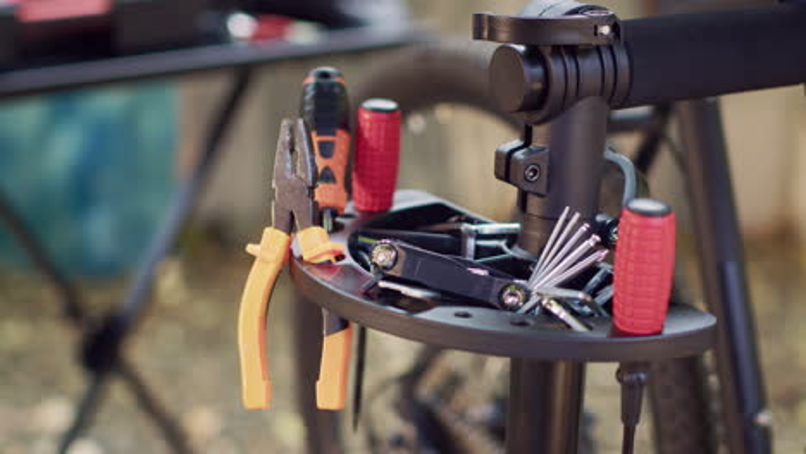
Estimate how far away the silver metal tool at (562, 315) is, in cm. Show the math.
Edge pixels: (543, 298), (586, 331)
Physical size across the view ~ 3.2 cm
Apparent size = sqrt((586 - 543)**2 + (331 - 298)**2) = 54 px
Focal length ~ 2520 px
Distance = focal length * physical size / apparent size = 2520 * 3.2 / 54 = 149.3 cm
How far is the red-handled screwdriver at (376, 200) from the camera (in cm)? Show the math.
Edge pixels: (380, 97), (355, 429)
Physical size across the view ~ 22.1 cm
Apparent size = sqrt((380 - 355)**2 + (429 - 97)**2) = 333 px
Distance = focal length * physical size / apparent size = 2520 * 22.1 / 333 = 167.2 cm
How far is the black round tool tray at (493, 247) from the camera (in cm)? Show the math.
Edge pixels: (333, 233), (697, 354)
Physical size across the view ~ 22.5 cm
Apparent size = sqrt((697 - 333)**2 + (354 - 233)**2) = 384 px
Distance = focal length * physical size / apparent size = 2520 * 22.5 / 384 = 147.7 cm
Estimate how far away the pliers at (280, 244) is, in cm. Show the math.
Edge pixels: (285, 119), (334, 409)
Physical size across the view ~ 18.5 cm
Apparent size = sqrt((334 - 285)**2 + (409 - 119)**2) = 294 px
Distance = focal length * physical size / apparent size = 2520 * 18.5 / 294 = 158.6 cm
